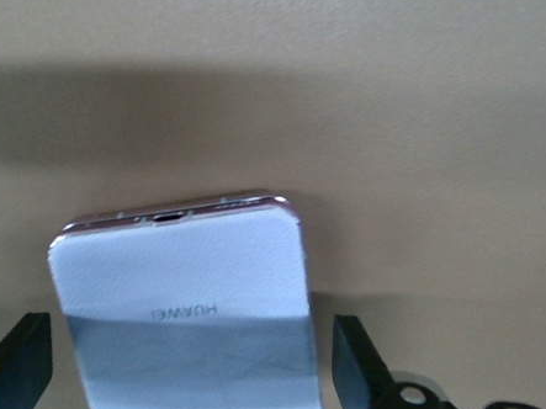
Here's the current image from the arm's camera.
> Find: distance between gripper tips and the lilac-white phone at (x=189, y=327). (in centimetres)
Roughly 2.5 centimetres.
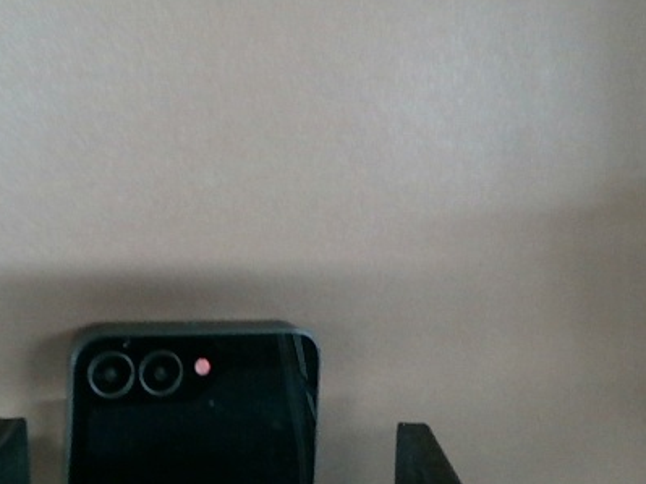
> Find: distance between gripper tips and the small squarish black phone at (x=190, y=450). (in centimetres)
Roughly 0.7 centimetres.
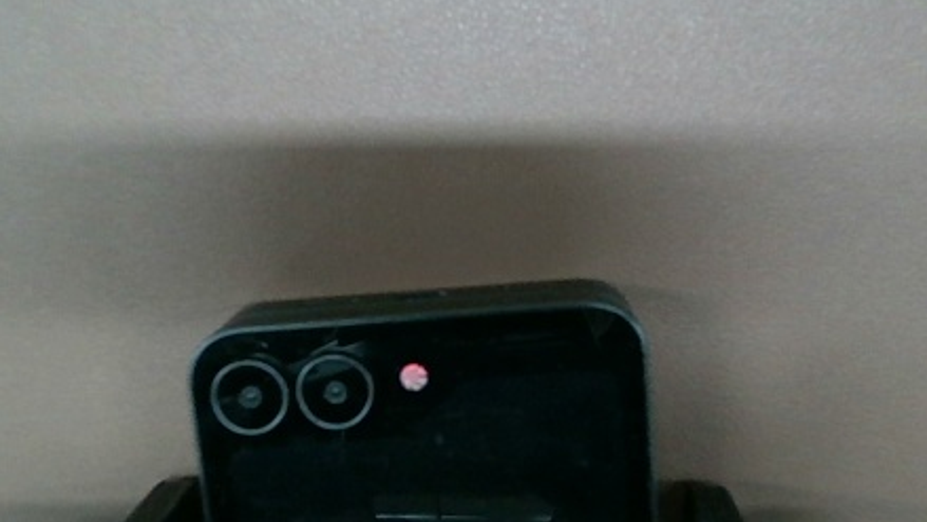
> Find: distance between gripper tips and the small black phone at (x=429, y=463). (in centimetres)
Roughly 4.3 centimetres.
